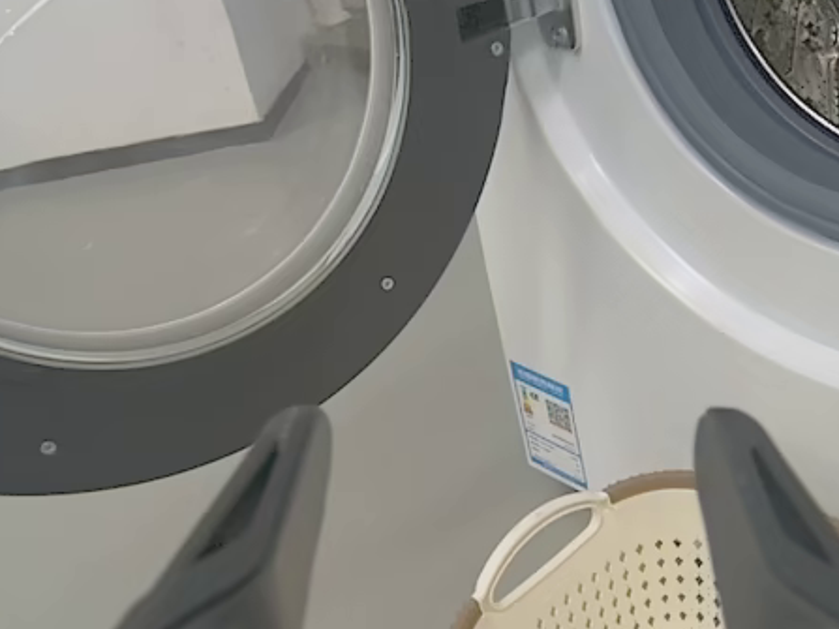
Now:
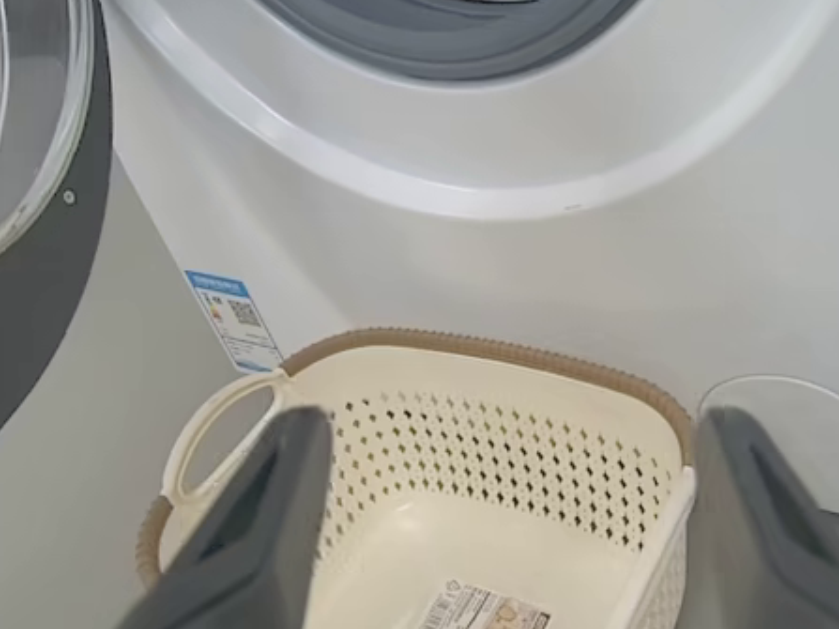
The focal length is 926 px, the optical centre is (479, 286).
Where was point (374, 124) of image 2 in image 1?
[764, 270]
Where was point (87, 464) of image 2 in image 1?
[366, 518]
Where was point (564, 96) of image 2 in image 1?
out of view
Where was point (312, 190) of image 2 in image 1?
[675, 319]
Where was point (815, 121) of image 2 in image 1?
out of view
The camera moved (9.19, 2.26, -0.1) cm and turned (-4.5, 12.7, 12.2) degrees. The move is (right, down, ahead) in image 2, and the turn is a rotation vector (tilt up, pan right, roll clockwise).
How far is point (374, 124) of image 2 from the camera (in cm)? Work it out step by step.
Same point in image 1: (764, 270)
Lens distortion: small
Without the rotation = (764, 270) rotated by (4.5, -12.7, -12.2) degrees = (536, 163)
Shift in x = 536 - 374 = 162 px
Pixels from centre = 536 - 479 = 57 px
Depth = (focal length × move right - pixels from centre × move ahead) / shift = (926 × 9.19 - 57 × (-0.1)) / 162 = (8509.94 - (-5.7)) / 162 = 8515.64 / 162 = 52.6 cm
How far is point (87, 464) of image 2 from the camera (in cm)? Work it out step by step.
Same point in image 1: (366, 518)
Lens distortion: small
Without the rotation = (366, 518) rotated by (4.5, -12.7, -12.2) degrees = (201, 493)
Shift in x = 201 - 87 = 114 px
Pixels from centre = 201 - 479 = -278 px
Depth = (focal length × move right - pixels from centre × move ahead) / shift = (926 × 9.19 - (-278) × (-0.1)) / 114 = (8509.94 - 27.8) / 114 = 8482.14 / 114 = 74.4 cm
